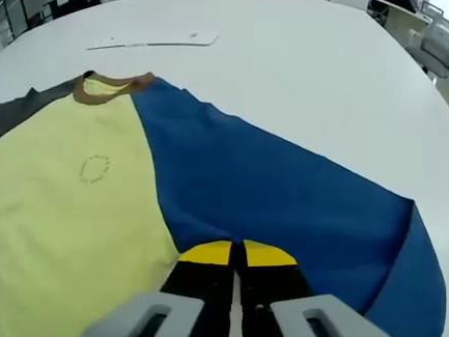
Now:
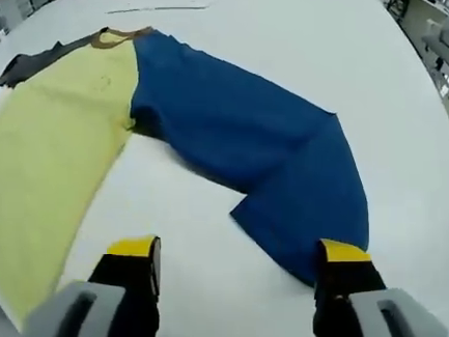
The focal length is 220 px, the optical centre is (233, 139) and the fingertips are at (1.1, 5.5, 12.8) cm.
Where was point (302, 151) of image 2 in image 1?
[398, 259]
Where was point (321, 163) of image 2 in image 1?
[413, 268]
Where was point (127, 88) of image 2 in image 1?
[140, 183]
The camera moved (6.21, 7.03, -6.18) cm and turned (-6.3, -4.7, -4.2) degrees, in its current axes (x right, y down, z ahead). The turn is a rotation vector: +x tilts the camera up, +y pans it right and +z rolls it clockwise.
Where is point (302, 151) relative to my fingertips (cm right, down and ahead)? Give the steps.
Same point in image 1: (398, 259)
Lens distortion: too large to triangulate
Estimated depth ~ 16.8 cm
Right of the camera ~ 5.5 cm
Down from the camera ~ 1.0 cm
From the fingertips = (right, down, depth) - fingertips = (5.5, 1.0, 16.8) - (1.1, 5.5, 12.8) = (4.4, -4.5, 4.0) cm
Would closing now pinch that exact spot? no
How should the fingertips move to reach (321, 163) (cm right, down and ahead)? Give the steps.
Same point in image 1: (413, 268)
Lens distortion: too large to triangulate
Estimated depth ~ 16.1 cm
Right of the camera ~ 6.9 cm
Down from the camera ~ 1.9 cm
From the fingertips = (right, down, depth) - fingertips = (6.9, 1.9, 16.1) - (1.1, 5.5, 12.8) = (5.8, -3.6, 3.3) cm
Would closing now pinch that exact spot? no
